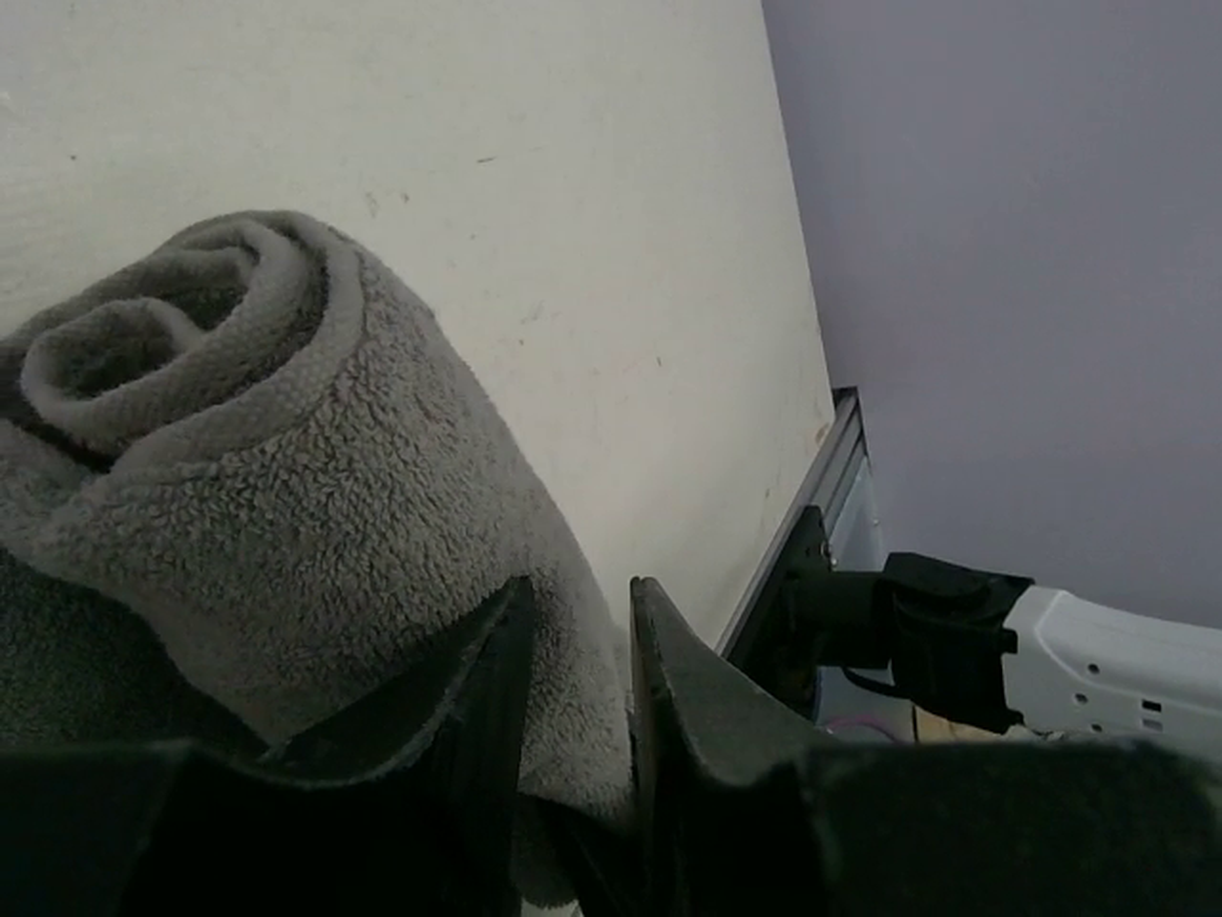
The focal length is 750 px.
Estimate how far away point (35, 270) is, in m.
0.14
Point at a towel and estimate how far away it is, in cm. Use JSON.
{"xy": [256, 449], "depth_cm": 10.0}
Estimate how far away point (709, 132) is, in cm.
45.8
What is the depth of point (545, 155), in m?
0.30
